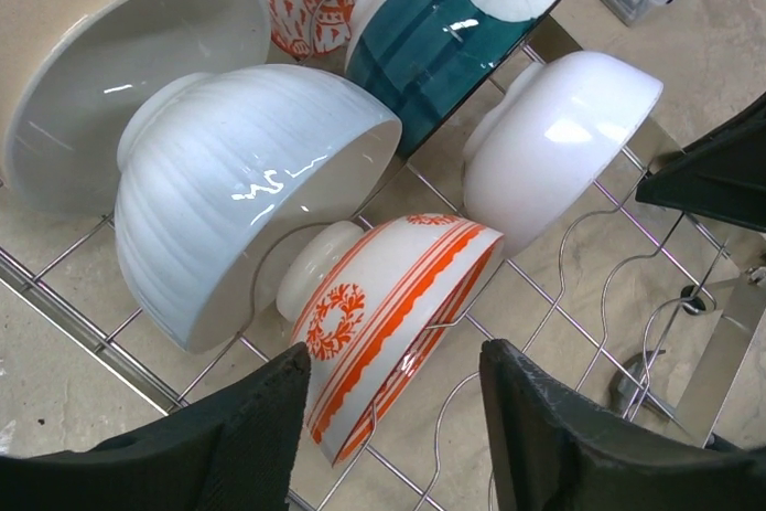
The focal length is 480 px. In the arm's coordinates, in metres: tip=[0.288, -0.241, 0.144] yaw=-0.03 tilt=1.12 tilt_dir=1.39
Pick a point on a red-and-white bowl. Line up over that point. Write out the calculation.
Red-and-white bowl: pixel (395, 298)
Where the gripper would land: (403, 349)
Gap right in the picture ≈ -0.003 m
Gap up in the picture ≈ 0.015 m
Picture right, in the arm's axes = (cos(yaw), sin(yaw)) = (cos(-0.03), sin(-0.03)) = (1.000, -0.030)
Picture up, in the arm's axes = (-sin(yaw), cos(yaw)) = (0.030, 1.000)
Move = gap right · picture right + gap up · picture up = -0.003 · (1.000, -0.030) + 0.015 · (0.030, 1.000) = (-0.003, 0.015) m
Goal = tip + move = (0.288, -0.241) + (-0.003, 0.015) = (0.285, -0.226) m
Length of the move = √((-0.003)² + 0.015²) = 0.015 m
Lined up already (within 0.02 m)? 0.015 < 0.02, so yes
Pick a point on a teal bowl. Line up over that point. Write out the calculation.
Teal bowl: pixel (428, 50)
Where the gripper would land: (403, 349)
Gap right in the picture ≈ 0.008 m
Gap up in the picture ≈ 0.112 m
Picture right, in the arm's axes = (cos(yaw), sin(yaw)) = (cos(-0.03), sin(-0.03)) = (1.000, -0.030)
Picture up, in the arm's axes = (-sin(yaw), cos(yaw)) = (0.030, 1.000)
Move = gap right · picture right + gap up · picture up = 0.008 · (1.000, -0.030) + 0.112 · (0.030, 1.000) = (0.011, 0.112) m
Goal = tip + move = (0.288, -0.241) + (0.011, 0.112) = (0.299, -0.129) m
Length of the move = √(0.011² + 0.112²) = 0.113 m
Lined up already (within 0.02 m)? 0.113 ≥ 0.02, so no
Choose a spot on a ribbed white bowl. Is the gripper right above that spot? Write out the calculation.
Ribbed white bowl: pixel (229, 188)
Where the gripper would land: (403, 349)
Gap right in the picture ≈ -0.054 m
Gap up in the picture ≈ 0.039 m
Picture right, in the arm's axes = (cos(yaw), sin(yaw)) = (cos(-0.03), sin(-0.03)) = (1.000, -0.030)
Picture up, in the arm's axes = (-sin(yaw), cos(yaw)) = (0.030, 1.000)
Move = gap right · picture right + gap up · picture up = -0.054 · (1.000, -0.030) + 0.039 · (0.030, 1.000) = (-0.053, 0.041) m
Goal = tip + move = (0.288, -0.241) + (-0.053, 0.041) = (0.235, -0.200) m
Length of the move = √((-0.053)² + 0.041²) = 0.067 m
Lined up (within 0.02 m)? 0.067 ≥ 0.02, so no
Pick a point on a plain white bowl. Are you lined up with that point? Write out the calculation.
Plain white bowl: pixel (554, 138)
Where the gripper would land: (403, 349)
Gap right in the picture ≈ 0.061 m
Gap up in the picture ≈ 0.086 m
Picture right, in the arm's axes = (cos(yaw), sin(yaw)) = (cos(-0.03), sin(-0.03)) = (1.000, -0.030)
Picture up, in the arm's axes = (-sin(yaw), cos(yaw)) = (0.030, 1.000)
Move = gap right · picture right + gap up · picture up = 0.061 · (1.000, -0.030) + 0.086 · (0.030, 1.000) = (0.064, 0.084) m
Goal = tip + move = (0.288, -0.241) + (0.064, 0.084) = (0.352, -0.157) m
Length of the move = √(0.064² + 0.084²) = 0.106 m
Lined up (within 0.02 m)? 0.106 ≥ 0.02, so no
